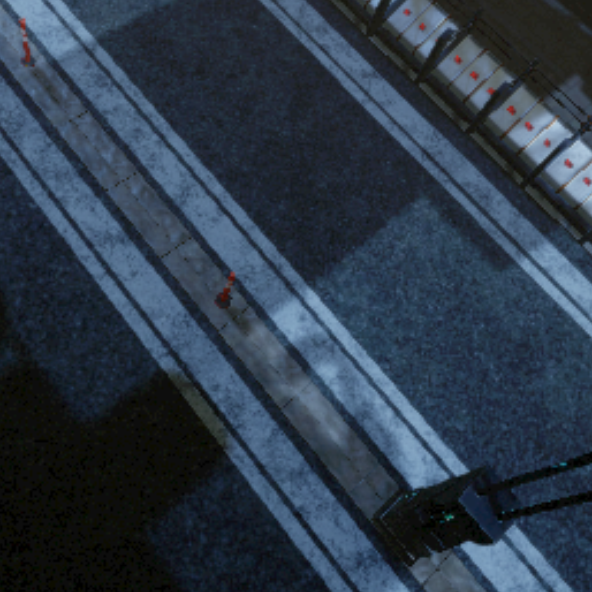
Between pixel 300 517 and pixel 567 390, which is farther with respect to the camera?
pixel 567 390

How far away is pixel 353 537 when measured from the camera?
9.33m

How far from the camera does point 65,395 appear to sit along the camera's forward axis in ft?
29.9

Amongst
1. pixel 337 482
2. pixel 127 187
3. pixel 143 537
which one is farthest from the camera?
pixel 127 187

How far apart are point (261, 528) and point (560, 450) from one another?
13.3 ft

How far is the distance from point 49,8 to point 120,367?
19.2 ft

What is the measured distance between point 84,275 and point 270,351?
2.61 metres

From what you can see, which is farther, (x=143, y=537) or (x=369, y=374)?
(x=369, y=374)

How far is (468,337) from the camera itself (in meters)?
10.5

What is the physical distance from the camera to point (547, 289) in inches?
437

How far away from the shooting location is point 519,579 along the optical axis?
9588 millimetres

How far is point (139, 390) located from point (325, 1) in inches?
288

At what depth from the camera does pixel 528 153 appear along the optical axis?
11513 mm

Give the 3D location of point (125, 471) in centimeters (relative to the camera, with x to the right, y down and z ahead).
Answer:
(-198, 192, 900)

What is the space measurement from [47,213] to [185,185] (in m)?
1.92

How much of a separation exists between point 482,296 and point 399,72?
399 centimetres

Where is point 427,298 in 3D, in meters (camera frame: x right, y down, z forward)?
(1.83, -0.04, 10.62)

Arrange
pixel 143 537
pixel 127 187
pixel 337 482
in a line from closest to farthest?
pixel 143 537 → pixel 337 482 → pixel 127 187

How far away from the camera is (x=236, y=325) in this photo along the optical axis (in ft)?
32.3

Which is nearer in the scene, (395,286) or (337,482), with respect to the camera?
(337,482)

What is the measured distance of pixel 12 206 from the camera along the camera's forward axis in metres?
9.75

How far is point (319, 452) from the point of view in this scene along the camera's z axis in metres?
9.54

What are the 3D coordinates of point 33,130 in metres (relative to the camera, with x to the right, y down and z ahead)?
(-3.77, -2.39, 10.20)
